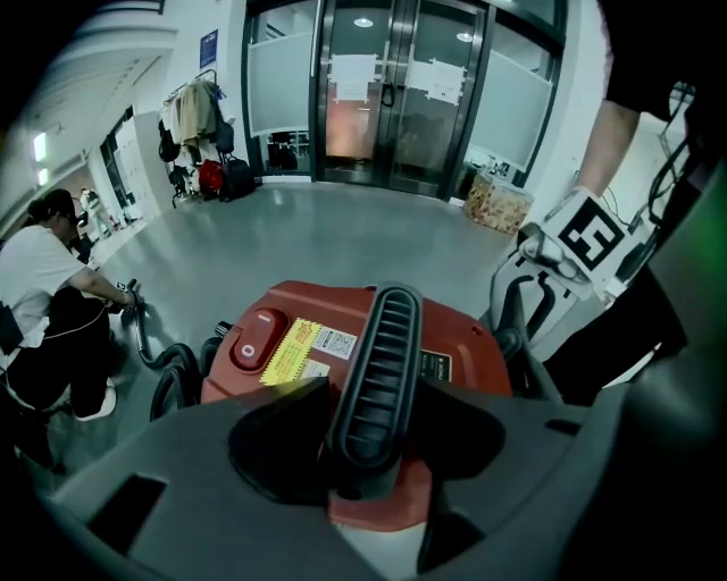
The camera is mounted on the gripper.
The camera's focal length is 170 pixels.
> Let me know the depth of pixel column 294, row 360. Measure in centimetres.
12.1 cm
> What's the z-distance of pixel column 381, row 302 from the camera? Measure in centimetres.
11.6 cm
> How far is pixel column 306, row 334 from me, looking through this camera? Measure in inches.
5.3 in
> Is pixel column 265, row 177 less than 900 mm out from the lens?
No
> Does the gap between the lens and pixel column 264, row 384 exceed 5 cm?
Yes
